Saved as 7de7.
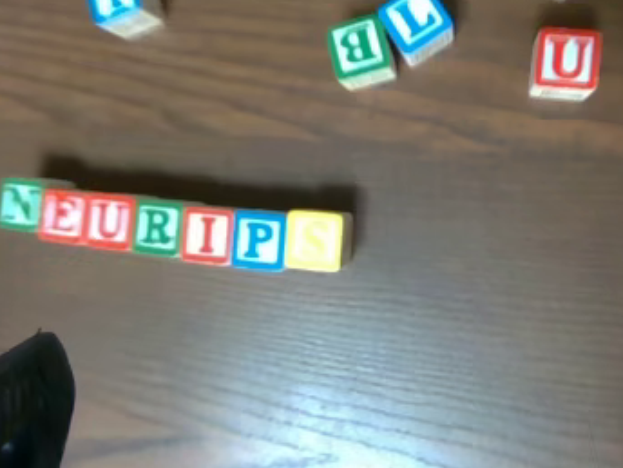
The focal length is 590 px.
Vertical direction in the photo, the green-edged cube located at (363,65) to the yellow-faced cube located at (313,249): down.
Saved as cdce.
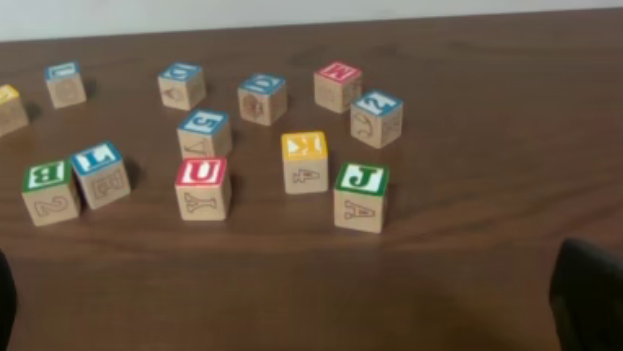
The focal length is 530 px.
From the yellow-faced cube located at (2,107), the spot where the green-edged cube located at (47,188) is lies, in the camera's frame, 0.08 meters right, 0.05 meters down and 0.10 meters back.
